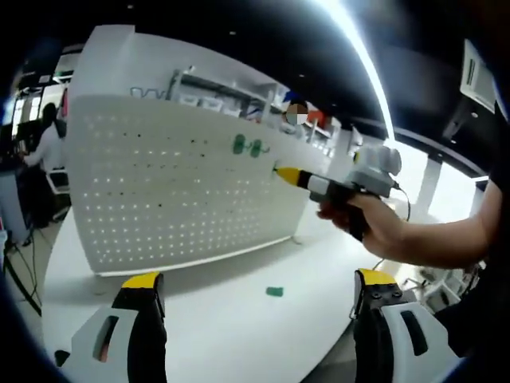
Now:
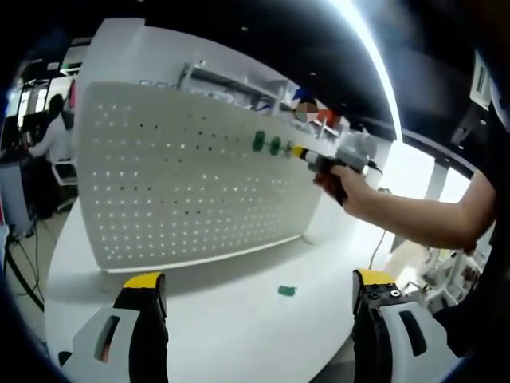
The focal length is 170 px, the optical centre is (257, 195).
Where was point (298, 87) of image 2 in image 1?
[288, 89]
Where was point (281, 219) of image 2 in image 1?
[269, 221]
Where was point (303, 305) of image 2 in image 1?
[293, 305]
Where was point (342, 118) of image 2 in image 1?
[333, 119]
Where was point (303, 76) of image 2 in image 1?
[292, 78]
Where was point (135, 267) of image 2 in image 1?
[126, 270]
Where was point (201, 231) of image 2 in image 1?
[187, 234]
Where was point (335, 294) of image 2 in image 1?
[326, 293]
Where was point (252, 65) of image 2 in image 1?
[241, 70]
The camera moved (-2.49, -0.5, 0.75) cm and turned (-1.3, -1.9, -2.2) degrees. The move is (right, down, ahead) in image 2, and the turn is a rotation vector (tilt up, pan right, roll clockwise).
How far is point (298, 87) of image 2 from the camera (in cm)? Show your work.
Same point in image 1: (288, 89)
Lens distortion: too large to triangulate
Depth by eye ≈ 327.3 cm
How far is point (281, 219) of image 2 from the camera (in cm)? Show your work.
Same point in image 1: (269, 221)
Lens distortion: small
Corrected for the turn = (269, 221) rotated by (1.3, 1.9, 2.2) degrees = (274, 218)
Parallax in x = 274 - 281 = -7 px, too small to triangulate
Depth by eye ≈ 52.8 cm
